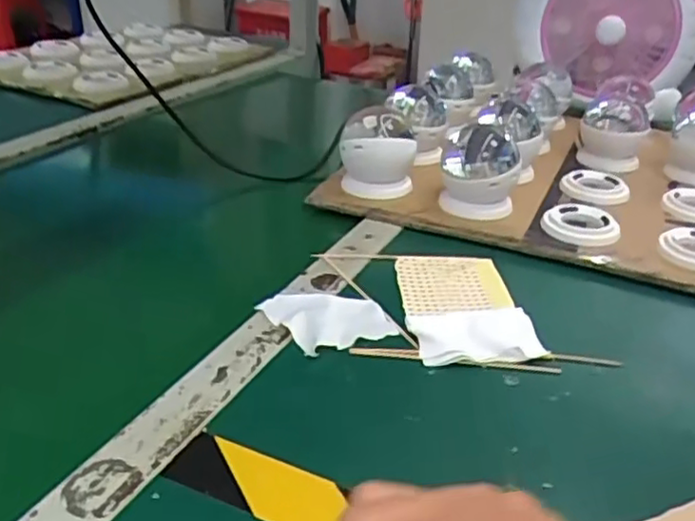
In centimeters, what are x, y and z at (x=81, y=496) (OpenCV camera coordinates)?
(-14.0, 12.4, 37.0)

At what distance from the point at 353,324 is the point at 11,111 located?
2.892ft

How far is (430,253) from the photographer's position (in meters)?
0.630

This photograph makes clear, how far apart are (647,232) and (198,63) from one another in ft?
2.891

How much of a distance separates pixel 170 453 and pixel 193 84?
1.105m

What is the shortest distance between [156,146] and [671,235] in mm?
790

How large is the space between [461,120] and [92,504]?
2.182 feet

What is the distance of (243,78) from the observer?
1.460 metres

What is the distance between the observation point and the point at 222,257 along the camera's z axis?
4.371 ft

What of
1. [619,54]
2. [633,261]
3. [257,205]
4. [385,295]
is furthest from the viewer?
[257,205]

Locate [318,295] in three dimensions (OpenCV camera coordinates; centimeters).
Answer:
(-2.2, 2.7, 54.3)

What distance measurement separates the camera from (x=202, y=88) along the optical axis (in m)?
1.411

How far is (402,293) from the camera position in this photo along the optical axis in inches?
21.94

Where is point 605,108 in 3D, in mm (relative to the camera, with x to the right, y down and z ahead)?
(299, -176, 781)

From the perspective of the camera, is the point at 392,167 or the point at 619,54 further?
the point at 619,54

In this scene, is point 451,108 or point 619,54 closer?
point 451,108

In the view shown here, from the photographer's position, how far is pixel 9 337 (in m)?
1.234

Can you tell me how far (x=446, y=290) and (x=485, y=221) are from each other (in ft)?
0.428

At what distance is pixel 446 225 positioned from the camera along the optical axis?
2.182ft

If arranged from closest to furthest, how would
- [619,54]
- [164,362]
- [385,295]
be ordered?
[385,295], [619,54], [164,362]

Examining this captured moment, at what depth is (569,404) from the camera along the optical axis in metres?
0.688

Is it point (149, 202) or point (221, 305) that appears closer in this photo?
point (149, 202)

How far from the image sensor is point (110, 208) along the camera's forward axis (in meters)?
1.243
